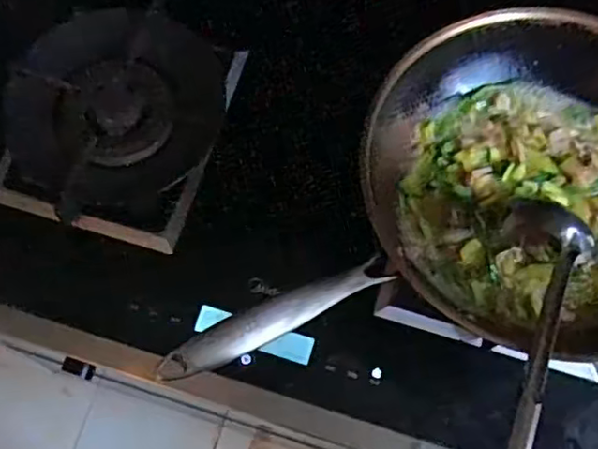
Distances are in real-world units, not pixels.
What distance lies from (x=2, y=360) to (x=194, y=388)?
0.445 metres

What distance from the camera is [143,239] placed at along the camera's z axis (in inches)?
26.25

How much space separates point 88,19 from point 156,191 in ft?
0.677

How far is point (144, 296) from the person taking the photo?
0.661 meters

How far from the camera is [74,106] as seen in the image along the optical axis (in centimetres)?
67.8

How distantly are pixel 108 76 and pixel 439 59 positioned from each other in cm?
35.1

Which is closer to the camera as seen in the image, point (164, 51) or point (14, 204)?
point (14, 204)

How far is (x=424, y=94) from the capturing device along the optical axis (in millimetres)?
649

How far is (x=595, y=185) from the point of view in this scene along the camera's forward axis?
63.1 cm

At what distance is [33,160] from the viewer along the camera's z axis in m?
0.656

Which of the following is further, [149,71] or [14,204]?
[149,71]

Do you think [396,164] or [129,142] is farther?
[129,142]

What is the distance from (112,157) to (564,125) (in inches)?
18.31

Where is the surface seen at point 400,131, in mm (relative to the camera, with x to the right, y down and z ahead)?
(96, -88, 635)

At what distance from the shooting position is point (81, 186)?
0.667m

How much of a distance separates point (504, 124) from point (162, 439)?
3.313 ft

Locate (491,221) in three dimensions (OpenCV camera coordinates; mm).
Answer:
(179, 0, 615)

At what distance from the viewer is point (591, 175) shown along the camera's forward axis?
634 millimetres

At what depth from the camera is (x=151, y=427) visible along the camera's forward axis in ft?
4.332

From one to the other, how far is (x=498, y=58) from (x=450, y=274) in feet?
0.775

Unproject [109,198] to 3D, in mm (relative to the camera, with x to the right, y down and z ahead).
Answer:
(-210, -28, 673)
